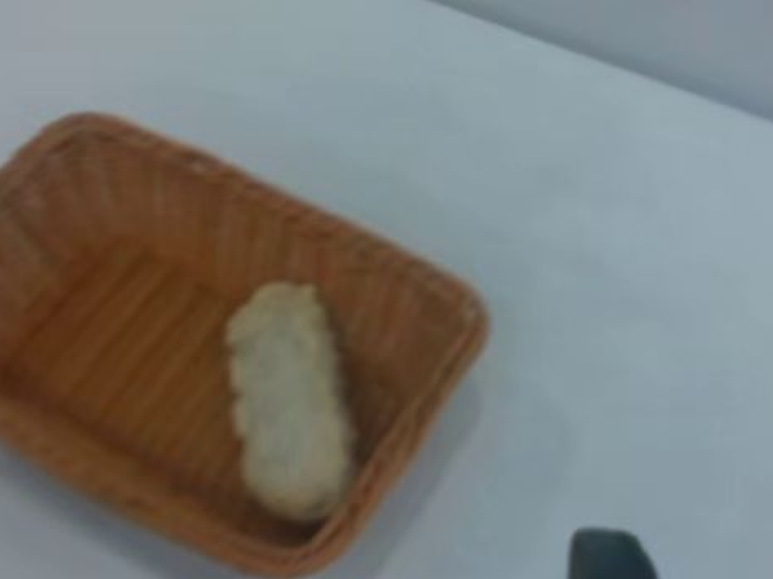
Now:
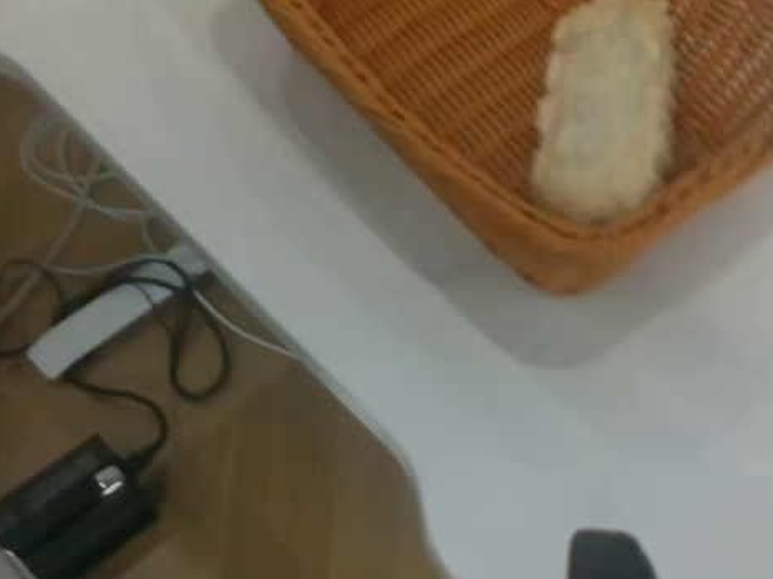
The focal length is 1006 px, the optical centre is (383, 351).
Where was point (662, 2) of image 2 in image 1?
[309, 287]
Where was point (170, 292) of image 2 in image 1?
out of view
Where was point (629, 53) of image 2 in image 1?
[293, 349]
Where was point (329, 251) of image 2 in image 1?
out of view
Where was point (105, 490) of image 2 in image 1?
out of view
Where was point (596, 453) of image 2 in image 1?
out of view
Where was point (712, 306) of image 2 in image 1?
[429, 529]
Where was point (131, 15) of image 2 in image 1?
out of view
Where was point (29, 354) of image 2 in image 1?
out of view
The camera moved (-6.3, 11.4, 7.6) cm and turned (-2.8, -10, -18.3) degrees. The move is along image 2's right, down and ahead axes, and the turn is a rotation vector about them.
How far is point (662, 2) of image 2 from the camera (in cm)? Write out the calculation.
In image 1: (309, 287)
Lens distortion: small
Corrected for the turn = (309, 287) rotated by (2.8, 10, 18.3) degrees = (514, 246)
Disparity in y = 246 - 2 = 244 px
Pixels from centre = 246 - 351 = -105 px
Depth = (focal length × move down - pixels from centre × move ahead) / disparity = (1006 × 11.4 - (-105) × 7.6) / 244 = (11468.4 - (-798)) / 244 = 12266.4 / 244 = 50.3 cm
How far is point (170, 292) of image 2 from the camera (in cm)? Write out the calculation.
In image 1: out of view, so can't triangulate
Depth ≈ 138.2 cm
